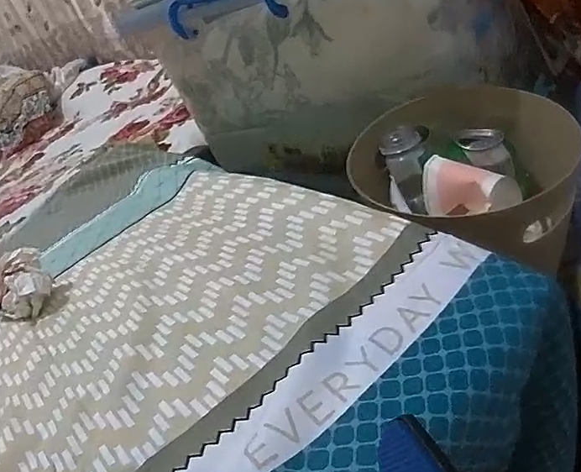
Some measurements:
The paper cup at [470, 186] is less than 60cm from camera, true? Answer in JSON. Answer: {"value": true}
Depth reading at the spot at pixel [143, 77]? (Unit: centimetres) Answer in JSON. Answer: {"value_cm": 147.6}
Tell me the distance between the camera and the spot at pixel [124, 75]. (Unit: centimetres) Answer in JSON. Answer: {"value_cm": 152.6}
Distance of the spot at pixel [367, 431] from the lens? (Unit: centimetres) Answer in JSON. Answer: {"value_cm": 22.5}
